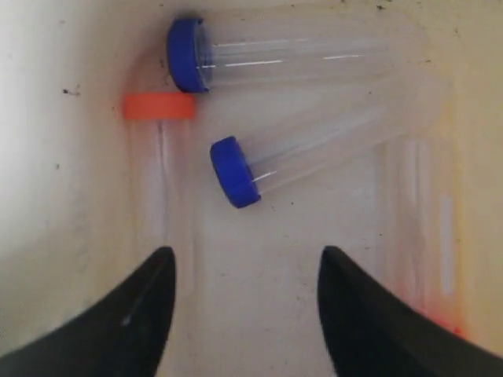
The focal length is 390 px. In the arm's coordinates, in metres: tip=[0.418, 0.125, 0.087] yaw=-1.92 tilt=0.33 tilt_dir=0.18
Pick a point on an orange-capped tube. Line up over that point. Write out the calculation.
Orange-capped tube: pixel (157, 105)
Where the gripper would land: (273, 220)
Error right in the image: about -0.058 m
Error up in the image: about 0.059 m
Image right, in the arm's axes = (cos(yaw), sin(yaw)) = (cos(-1.92), sin(-1.92)) = (-0.342, -0.940)
Image up, in the arm's axes = (-sin(yaw), cos(yaw)) = (0.940, -0.342)
Move = error right * image right + error up * image up = -0.058 * (-0.342, -0.940) + 0.059 * (0.940, -0.342) = (0.075, 0.034) m
Goal = tip + move = (0.418, 0.125) + (0.075, 0.034) = (0.493, 0.159) m
Distance to move = sqrt(0.075^2 + 0.034^2) = 0.082 m
Lined up before moving (within 0.02 m)? 0.082 >= 0.02, so no
